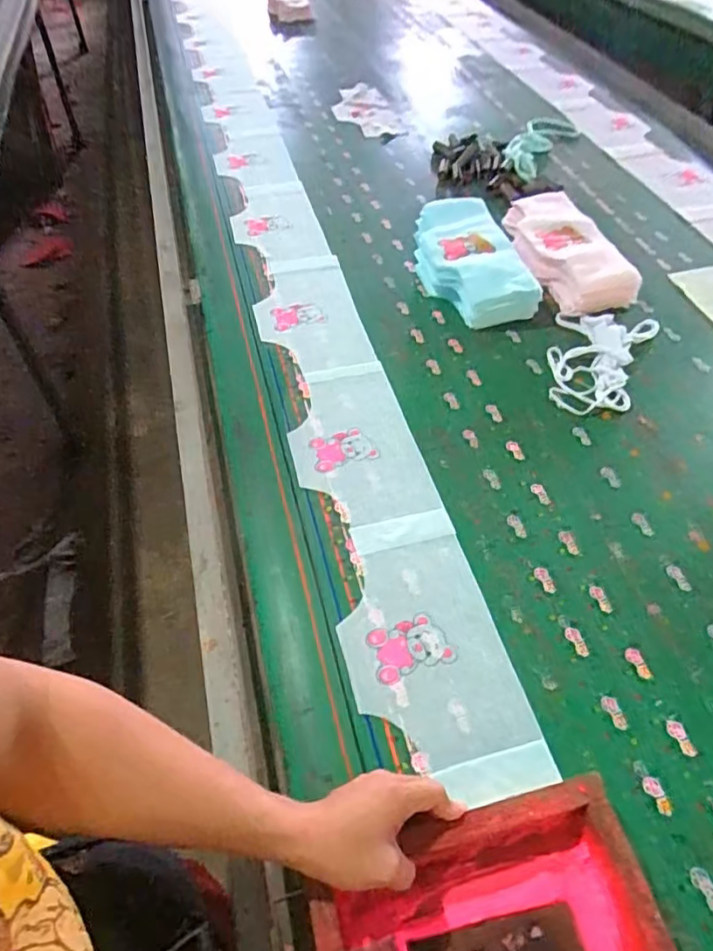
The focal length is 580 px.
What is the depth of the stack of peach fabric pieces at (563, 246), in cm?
104.0
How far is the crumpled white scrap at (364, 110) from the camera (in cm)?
147.8
